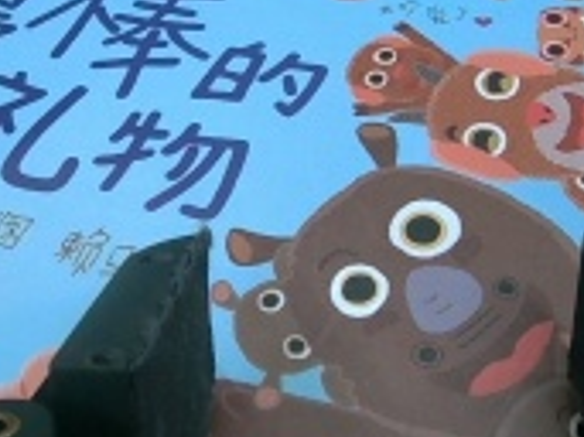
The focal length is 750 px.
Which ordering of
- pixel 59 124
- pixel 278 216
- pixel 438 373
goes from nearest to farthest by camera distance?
pixel 438 373 < pixel 278 216 < pixel 59 124

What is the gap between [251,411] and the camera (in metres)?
0.11

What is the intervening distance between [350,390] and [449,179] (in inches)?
1.70

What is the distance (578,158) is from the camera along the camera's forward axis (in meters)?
0.13

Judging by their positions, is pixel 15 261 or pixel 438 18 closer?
pixel 15 261

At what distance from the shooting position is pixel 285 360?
4.43 inches

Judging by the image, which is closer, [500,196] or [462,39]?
[500,196]

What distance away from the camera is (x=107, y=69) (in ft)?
0.52

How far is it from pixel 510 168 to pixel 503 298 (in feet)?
0.09

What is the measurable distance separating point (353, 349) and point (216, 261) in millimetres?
28

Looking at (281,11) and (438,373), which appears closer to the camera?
(438,373)

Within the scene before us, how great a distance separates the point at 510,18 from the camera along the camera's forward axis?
0.501 feet

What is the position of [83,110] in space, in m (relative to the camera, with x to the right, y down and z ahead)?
(-0.041, -0.021, 0.151)

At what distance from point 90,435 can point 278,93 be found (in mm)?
93

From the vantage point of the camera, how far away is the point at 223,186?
13.5 centimetres

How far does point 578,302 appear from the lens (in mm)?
90

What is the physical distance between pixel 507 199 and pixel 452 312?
24 millimetres

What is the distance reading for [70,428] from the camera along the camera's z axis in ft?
0.22

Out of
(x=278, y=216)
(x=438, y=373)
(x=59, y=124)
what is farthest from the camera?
(x=59, y=124)

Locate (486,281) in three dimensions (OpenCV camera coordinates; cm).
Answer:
(3.1, 1.0, 11.6)

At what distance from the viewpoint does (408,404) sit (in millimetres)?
106

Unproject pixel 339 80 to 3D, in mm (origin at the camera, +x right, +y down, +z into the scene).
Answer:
(10, -27, 148)
